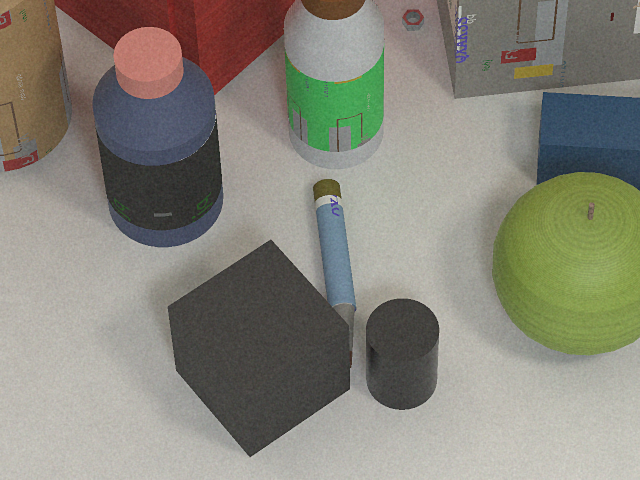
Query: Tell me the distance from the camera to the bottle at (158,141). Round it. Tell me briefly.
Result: 1.12 metres.
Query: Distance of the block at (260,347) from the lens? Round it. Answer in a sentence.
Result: I'd estimate 1.09 metres.
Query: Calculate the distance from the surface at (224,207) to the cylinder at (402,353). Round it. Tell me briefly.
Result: Somewhere around 0.14 metres.
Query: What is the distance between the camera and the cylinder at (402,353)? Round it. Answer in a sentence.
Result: It's about 1.11 metres away.
